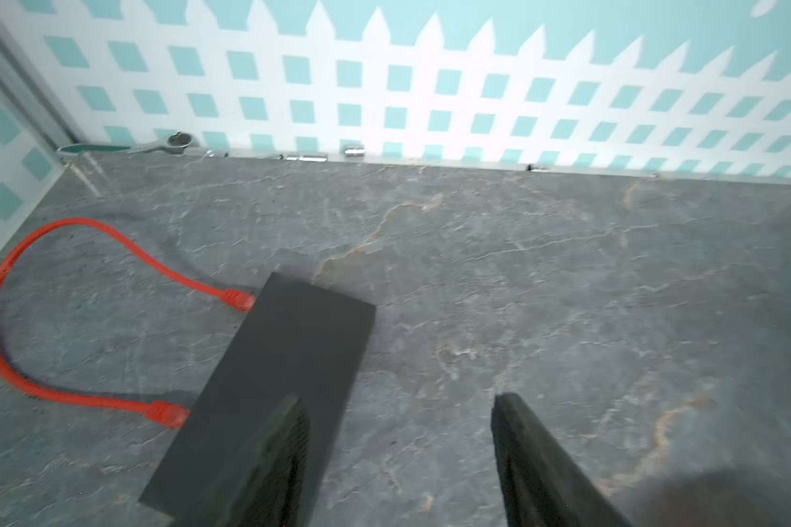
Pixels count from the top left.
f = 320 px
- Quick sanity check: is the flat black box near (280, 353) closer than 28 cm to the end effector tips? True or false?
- true
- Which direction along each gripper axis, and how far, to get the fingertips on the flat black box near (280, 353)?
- 8.7 cm left, then 9.9 cm down, then 12.0 cm forward
